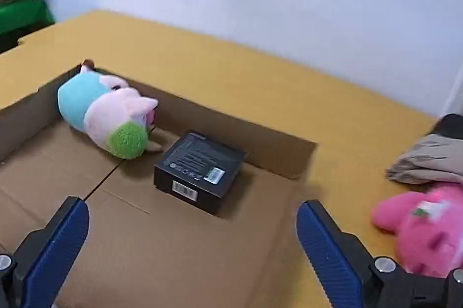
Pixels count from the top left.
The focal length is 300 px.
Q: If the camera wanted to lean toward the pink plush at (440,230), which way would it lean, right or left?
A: Right
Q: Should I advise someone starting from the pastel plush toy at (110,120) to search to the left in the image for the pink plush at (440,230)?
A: No
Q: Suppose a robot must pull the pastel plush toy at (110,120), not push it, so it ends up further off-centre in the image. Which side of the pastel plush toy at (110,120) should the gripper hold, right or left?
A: Left
